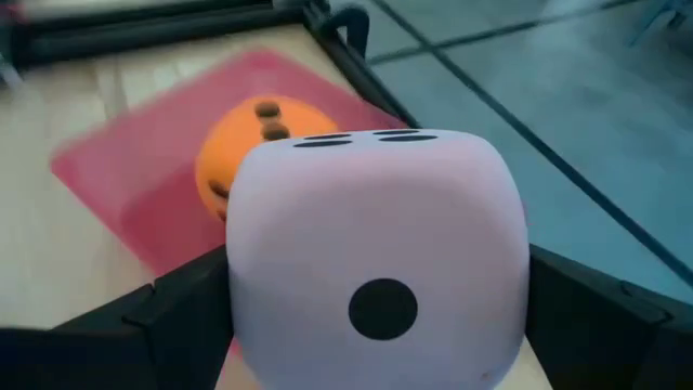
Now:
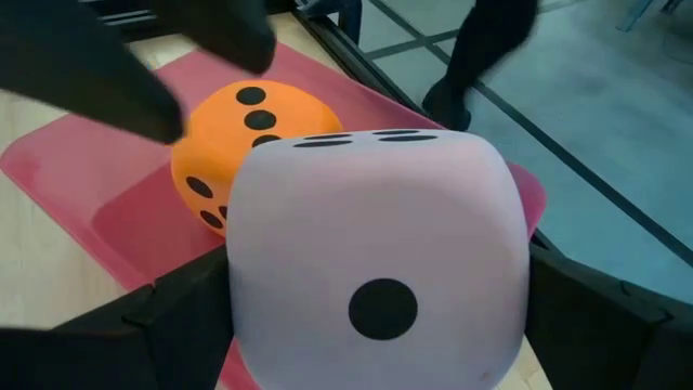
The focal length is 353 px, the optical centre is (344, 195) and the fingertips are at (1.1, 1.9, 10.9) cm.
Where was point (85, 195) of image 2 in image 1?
[119, 193]
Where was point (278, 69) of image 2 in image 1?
[290, 85]
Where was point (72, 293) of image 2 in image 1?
[109, 282]
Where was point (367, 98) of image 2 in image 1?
[372, 113]
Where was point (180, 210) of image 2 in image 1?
[200, 210]
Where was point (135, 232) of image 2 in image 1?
[160, 229]
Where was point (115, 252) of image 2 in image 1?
[142, 247]
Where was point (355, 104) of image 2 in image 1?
[361, 119]
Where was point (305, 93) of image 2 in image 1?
[315, 109]
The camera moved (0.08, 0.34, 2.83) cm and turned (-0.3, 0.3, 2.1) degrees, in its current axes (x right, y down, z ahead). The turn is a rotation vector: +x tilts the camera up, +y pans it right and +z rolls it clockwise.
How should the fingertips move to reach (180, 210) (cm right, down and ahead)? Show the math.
In image 1: (200, 210)
Lens distortion: small, but the parallax is too slight for a reliable depth
Estimated depth ≈ 25.2 cm
Right of the camera = (x - centre x) · depth / focal length = (180 - 344) · 25.2 / 353 = -11.7 cm
Down from the camera = (y - centre y) · depth / focal length = (210 - 195) · 25.2 / 353 = 1.1 cm
From the fingertips = (right, down, depth) - fingertips = (-11.7, 1.1, 25.2) - (1.1, 1.9, 10.9) = (-12.8, -0.8, 14.3) cm
Between the fingers? no
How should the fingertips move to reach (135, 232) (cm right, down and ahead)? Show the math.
In image 1: (160, 229)
Lens distortion: small
With the camera's turn undone = (160, 229) rotated by (0.3, -0.3, -2.1) degrees = (159, 234)
Shift in x = 159 - 135 = 24 px
Pixels from centre = 159 - 344 = -185 px
Depth = (focal length · move right - pixels from centre · move ahead) / shift = (353 · 0.08 - (-185) · 2.83) / 24 = (28.24 - (-523.55)) / 24 = 551.79 / 24 = 23.0 cm
Right of the camera = (x - centre x) · depth / focal length = (135 - 344) · 23.0 / 353 = -13.6 cm
Down from the camera = (y - centre y) · depth / focal length = (232 - 195) · 23.0 / 353 = 2.4 cm
From the fingertips = (right, down, depth) - fingertips = (-13.6, 2.4, 23.0) - (1.1, 1.9, 10.9) = (-14.7, 0.5, 12.1) cm
Between the fingers? no
